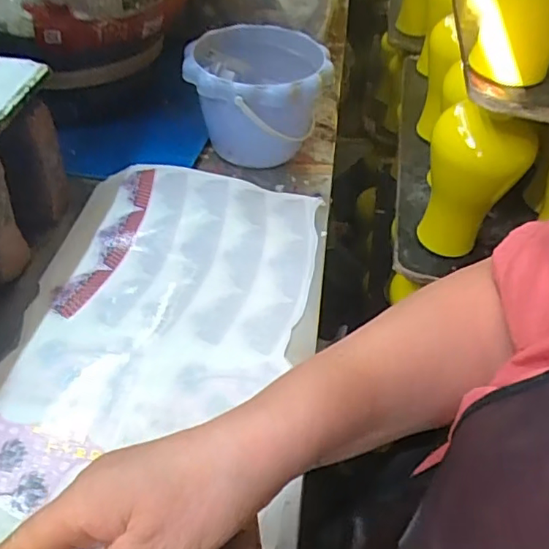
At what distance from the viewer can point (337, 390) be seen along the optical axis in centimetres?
27.8

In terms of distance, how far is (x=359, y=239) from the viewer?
4.022 feet

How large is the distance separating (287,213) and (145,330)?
205 millimetres

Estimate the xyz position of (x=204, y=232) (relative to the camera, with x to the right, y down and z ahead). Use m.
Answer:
(-0.070, -0.042, 0.548)

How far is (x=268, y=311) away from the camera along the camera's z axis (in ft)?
1.608

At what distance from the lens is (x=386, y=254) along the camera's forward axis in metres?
1.234

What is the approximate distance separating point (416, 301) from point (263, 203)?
10.92 inches

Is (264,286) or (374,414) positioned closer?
(374,414)

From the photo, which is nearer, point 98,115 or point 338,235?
point 98,115

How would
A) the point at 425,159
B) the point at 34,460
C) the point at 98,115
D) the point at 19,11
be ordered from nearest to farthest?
the point at 34,460, the point at 19,11, the point at 98,115, the point at 425,159

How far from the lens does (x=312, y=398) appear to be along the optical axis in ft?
0.891

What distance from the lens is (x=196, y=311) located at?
484mm

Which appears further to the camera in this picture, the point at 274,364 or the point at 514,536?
the point at 274,364

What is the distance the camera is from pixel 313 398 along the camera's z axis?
27.1 centimetres

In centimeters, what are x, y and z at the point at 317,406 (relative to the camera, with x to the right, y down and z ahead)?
(2.1, 6.4, 26.9)

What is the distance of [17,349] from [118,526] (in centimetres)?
25.3

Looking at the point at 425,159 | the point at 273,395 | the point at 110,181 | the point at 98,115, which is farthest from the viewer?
the point at 425,159

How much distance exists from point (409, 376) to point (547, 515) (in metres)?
0.118

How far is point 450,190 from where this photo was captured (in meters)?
0.573

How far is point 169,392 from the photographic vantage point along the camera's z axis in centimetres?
42.2

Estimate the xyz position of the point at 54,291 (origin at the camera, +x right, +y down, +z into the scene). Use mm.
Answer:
(-196, 15, 489)

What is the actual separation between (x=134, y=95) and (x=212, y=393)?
0.463 meters

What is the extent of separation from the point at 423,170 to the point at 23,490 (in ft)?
2.137
